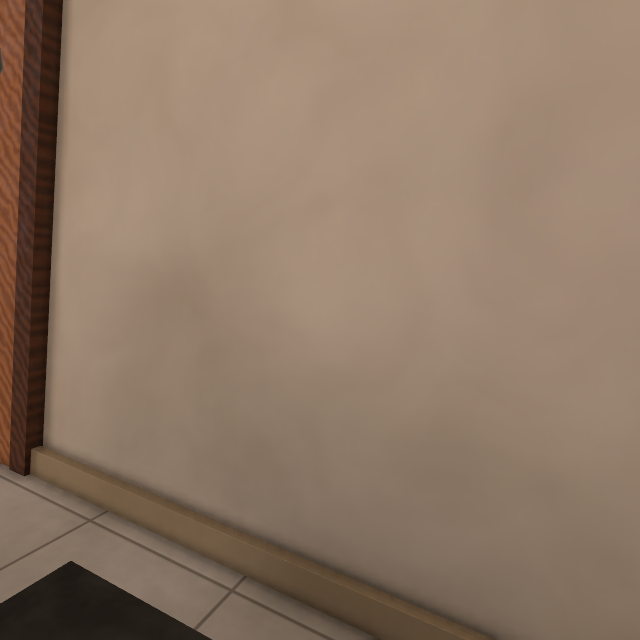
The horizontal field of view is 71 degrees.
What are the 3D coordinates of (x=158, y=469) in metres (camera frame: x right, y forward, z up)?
(-0.472, 1.315, -0.437)

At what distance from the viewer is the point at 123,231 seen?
130.5cm

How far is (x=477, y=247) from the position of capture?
0.91 m

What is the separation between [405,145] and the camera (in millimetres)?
955

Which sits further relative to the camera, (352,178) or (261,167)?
(261,167)

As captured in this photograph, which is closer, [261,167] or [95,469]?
[261,167]

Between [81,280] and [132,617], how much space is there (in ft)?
3.86

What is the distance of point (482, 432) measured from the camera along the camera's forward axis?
3.058ft

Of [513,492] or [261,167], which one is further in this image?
[261,167]

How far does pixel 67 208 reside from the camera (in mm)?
1394

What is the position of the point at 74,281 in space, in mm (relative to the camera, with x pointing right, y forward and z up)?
(-767, 1405, 120)

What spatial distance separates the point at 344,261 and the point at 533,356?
442mm

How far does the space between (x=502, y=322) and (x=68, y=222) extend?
128.6 centimetres

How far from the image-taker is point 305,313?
108.1 cm

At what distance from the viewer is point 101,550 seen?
3.901 ft

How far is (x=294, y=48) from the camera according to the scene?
41.08 inches

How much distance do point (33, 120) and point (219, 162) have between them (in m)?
0.66

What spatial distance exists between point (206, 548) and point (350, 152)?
3.531ft

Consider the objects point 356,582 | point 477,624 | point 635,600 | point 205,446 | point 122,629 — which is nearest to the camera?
point 122,629

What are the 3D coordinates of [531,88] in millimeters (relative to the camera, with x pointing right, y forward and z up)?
(400, 850, 438)

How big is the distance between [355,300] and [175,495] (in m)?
0.79

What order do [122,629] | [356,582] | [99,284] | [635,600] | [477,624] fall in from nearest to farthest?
1. [122,629]
2. [635,600]
3. [477,624]
4. [356,582]
5. [99,284]

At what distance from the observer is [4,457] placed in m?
1.54
